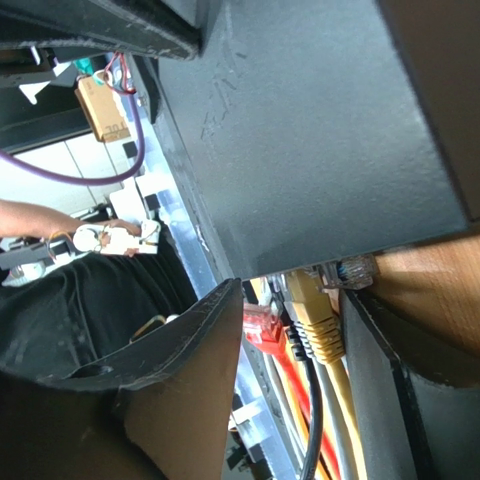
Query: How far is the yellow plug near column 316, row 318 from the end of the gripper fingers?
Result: Approximately 17 mm.
